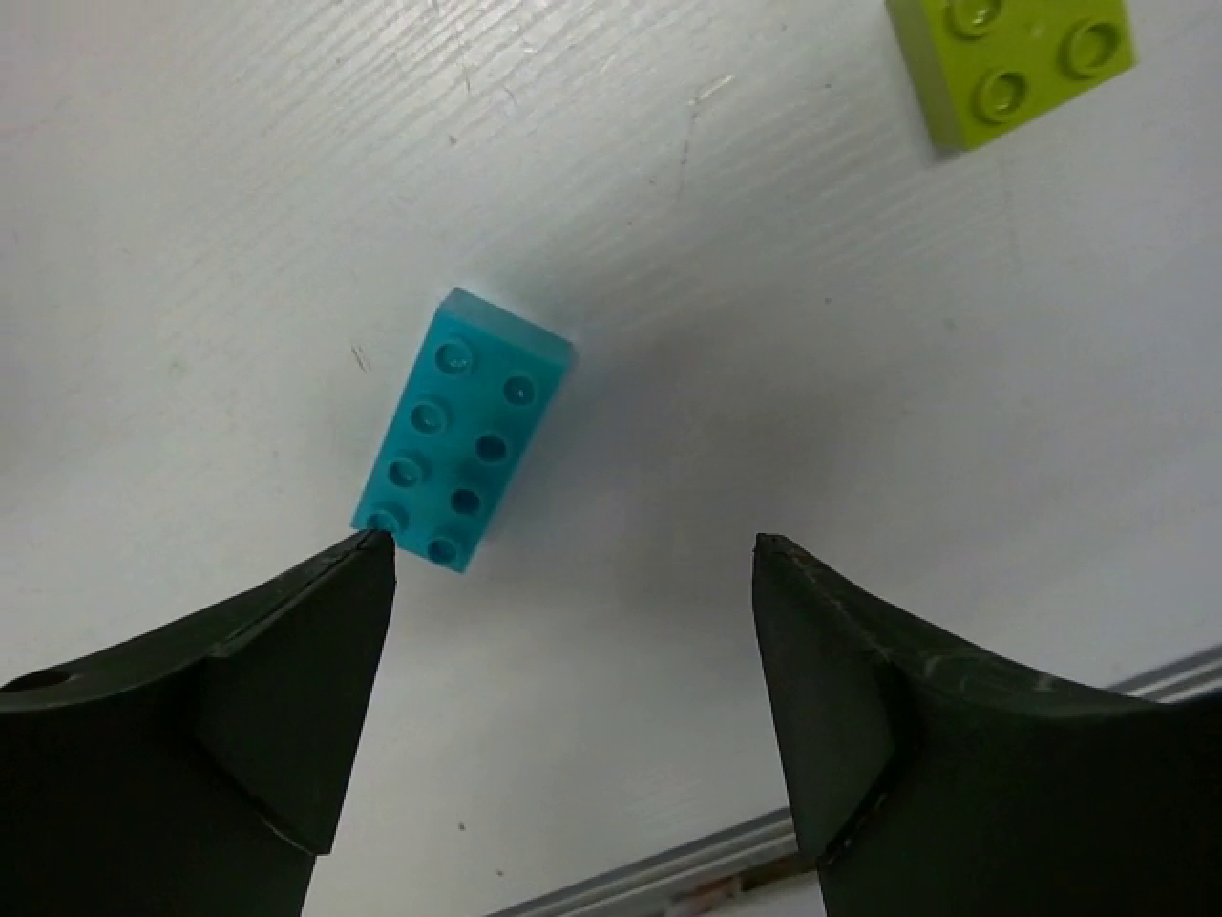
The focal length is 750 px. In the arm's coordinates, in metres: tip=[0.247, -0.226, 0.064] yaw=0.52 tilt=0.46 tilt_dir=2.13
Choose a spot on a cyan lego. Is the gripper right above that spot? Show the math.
Cyan lego: pixel (485, 377)
Going straight down, the gripper lands at: (581, 445)
Gap right in the picture ≈ -0.021 m
Gap up in the picture ≈ 0.026 m
Picture right, in the arm's axes = (cos(yaw), sin(yaw)) = (cos(0.52), sin(0.52)) = (0.868, 0.497)
Picture up, in the arm's axes = (-sin(yaw), cos(yaw)) = (-0.497, 0.868)
Move = gap right × picture right + gap up × picture up = -0.021 × (0.868, 0.497) + 0.026 × (-0.497, 0.868) = (-0.031, 0.012) m
Target = tip + move = (0.247, -0.226) + (-0.031, 0.012) = (0.216, -0.214) m
Distance to move = √((-0.031)² + 0.012²) = 0.033 m
Lined up (within 0.02 m)? 0.033 ≥ 0.02, so no
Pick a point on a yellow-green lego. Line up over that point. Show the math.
Yellow-green lego: pixel (995, 65)
Going straight down, the gripper lands at: (581, 445)
Gap right in the picture ≈ 0.078 m
Gap up in the picture ≈ 0.089 m
Picture right, in the arm's axes = (cos(yaw), sin(yaw)) = (cos(0.52), sin(0.52)) = (0.868, 0.497)
Picture up, in the arm's axes = (-sin(yaw), cos(yaw)) = (-0.497, 0.868)
Move = gap right × picture right + gap up × picture up = 0.078 × (0.868, 0.497) + 0.089 × (-0.497, 0.868) = (0.023, 0.116) m
Target = tip + move = (0.247, -0.226) + (0.023, 0.116) = (0.270, -0.110) m
Distance to move = √(0.023² + 0.116²) = 0.118 m
Lined up already (within 0.02 m)? 0.118 ≥ 0.02, so no
